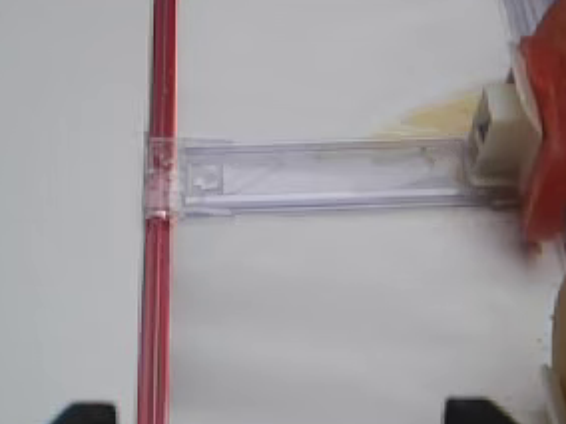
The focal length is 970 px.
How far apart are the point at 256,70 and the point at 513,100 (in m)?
0.12

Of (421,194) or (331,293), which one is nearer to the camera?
(331,293)

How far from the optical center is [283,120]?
42.5cm

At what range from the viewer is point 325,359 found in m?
0.36

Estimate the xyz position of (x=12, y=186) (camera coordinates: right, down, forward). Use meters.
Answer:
(-0.112, -0.011, 0.404)

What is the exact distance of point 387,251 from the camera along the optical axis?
1.264 ft

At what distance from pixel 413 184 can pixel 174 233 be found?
0.330 feet

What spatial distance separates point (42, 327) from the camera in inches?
14.41

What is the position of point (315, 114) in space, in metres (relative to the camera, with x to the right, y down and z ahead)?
(0.014, -0.042, 0.426)

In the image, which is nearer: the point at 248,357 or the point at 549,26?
the point at 248,357

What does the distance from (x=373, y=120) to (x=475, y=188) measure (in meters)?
0.06

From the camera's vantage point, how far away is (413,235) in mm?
390

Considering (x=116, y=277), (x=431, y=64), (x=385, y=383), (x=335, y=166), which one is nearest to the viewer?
(x=385, y=383)

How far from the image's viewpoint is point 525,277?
1.242 ft

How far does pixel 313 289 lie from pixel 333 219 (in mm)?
34

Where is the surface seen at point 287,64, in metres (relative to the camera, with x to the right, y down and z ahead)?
(0.002, -0.067, 0.444)

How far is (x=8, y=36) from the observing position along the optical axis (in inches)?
17.84

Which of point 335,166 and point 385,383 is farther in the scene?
point 335,166

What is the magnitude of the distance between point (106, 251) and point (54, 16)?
5.37 inches

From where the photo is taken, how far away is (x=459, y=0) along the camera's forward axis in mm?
467

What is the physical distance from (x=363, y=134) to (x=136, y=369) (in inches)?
5.60

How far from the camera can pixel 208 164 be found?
41.1 cm

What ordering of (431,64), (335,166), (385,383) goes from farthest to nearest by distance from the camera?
1. (431,64)
2. (335,166)
3. (385,383)
